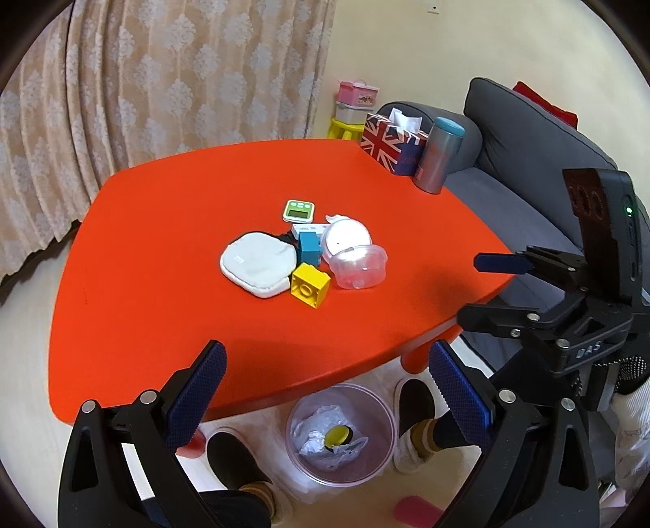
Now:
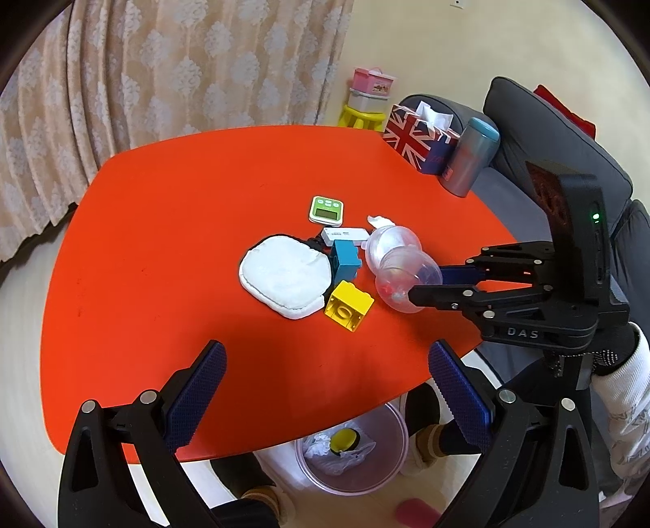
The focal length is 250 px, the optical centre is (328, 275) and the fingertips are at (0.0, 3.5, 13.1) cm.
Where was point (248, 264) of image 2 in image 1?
[227, 255]
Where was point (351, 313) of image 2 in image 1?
[311, 290]
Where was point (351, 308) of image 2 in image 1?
[310, 285]
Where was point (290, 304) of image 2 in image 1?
[259, 284]
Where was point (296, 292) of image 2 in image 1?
[265, 275]
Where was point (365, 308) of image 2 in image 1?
[321, 283]
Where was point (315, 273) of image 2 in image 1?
[282, 260]
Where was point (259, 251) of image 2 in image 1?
[237, 244]
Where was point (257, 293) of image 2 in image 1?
[234, 277]
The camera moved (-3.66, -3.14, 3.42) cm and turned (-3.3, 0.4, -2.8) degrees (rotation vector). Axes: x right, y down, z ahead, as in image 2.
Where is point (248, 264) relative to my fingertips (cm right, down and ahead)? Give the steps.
Same point in image 1: (227, 255)
Lens distortion: small
With the camera's turn undone = (227, 255) rotated by (3.3, -0.4, 2.8) degrees = (226, 235)
Disparity in y = 235 - 264 = -29 px
Pixels from centre = 235 - 275 = -40 px
Depth = (focal length × move down - pixels from centre × move ahead) / disparity = (250 × (-3.14) - (-40) × 3.42) / (-29) = (-785 - (-136.8)) / (-29) = -648.2 / (-29) = 22.4 cm
Right of the camera ≈ -7.4 cm
Down from the camera ≈ -1.0 cm
Offset = (right, down, depth) - fingertips = (-7.4, -1.0, 22.4) - (0.0, 3.5, 13.1) = (-7.4, -4.5, 9.3) cm
Between the fingers? no
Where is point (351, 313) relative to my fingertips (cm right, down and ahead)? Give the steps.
Same point in image 1: (311, 290)
Lens distortion: small
With the camera's turn undone = (311, 290) rotated by (3.3, -0.4, 2.8) degrees = (309, 275)
Disparity in x = 309 - 351 = -42 px
Pixels from centre = 309 - 328 = -19 px
Depth = (focal length × move right - pixels from centre × move ahead) / disparity = (250 × (-3.66) - (-19) × 3.42) / (-42) = (-915 - (-64.98)) / (-42) = -850.02 / (-42) = 20.2 cm
Right of the camera = (x - centre x) × depth / focal length = (351 - 328) × 20.2 / 250 = 1.9 cm
Down from the camera = (y - centre y) × depth / focal length = (313 - 275) × 20.2 / 250 = 3.1 cm
Offset = (right, down, depth) - fingertips = (1.9, 3.1, 20.2) - (0.0, 3.5, 13.1) = (1.9, -0.4, 7.1) cm
Between the fingers? no
